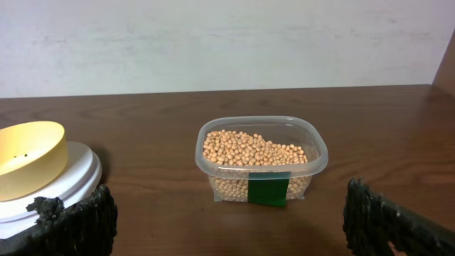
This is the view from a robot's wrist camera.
Query: How far is the green label from the fingertips along the camera's axes (x right, y down, z forward)? Express x, y, z in mm as the signed offset from the fingertips to it.
Result: (49, 40, 174)
